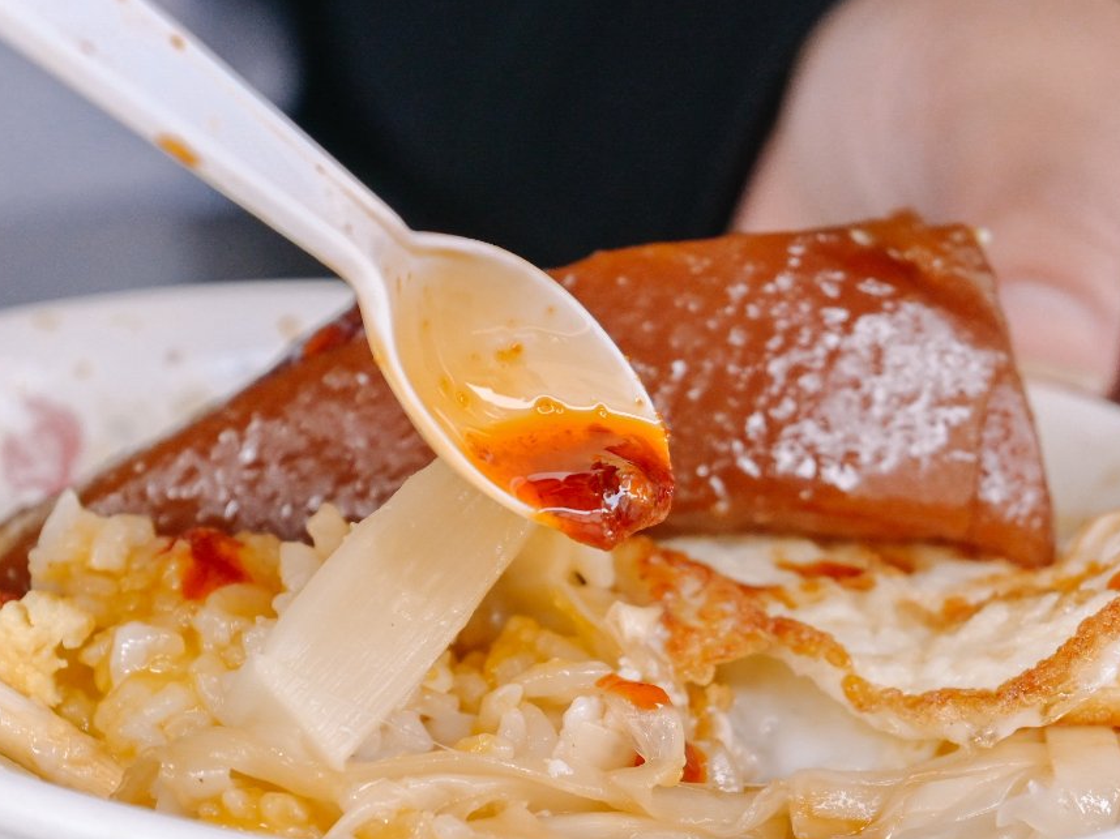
the bamboo shoot strip at (380, 612) - width: 1.2 cm
the bamboo shoot strip at (380, 612) depth from viewpoint: 20.5 cm
point-to-point distance the glossy braised meat at (726, 379)–the bamboo shoot strip at (380, 612): 5.1 cm
